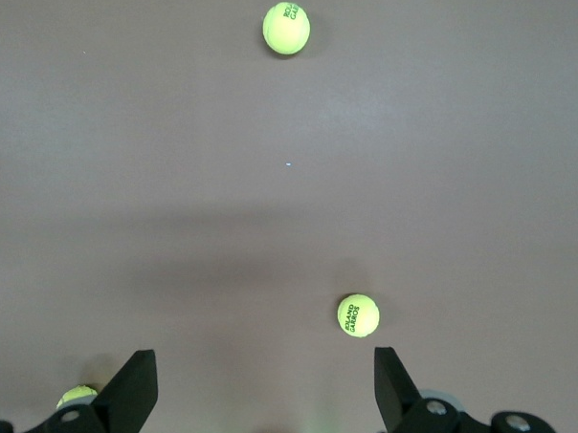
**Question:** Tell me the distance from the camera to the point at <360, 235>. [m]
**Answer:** 0.624m

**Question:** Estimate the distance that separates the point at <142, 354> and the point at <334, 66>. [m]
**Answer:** 0.530m

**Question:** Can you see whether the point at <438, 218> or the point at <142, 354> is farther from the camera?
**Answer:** the point at <438, 218>

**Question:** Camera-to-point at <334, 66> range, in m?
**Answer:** 0.579m

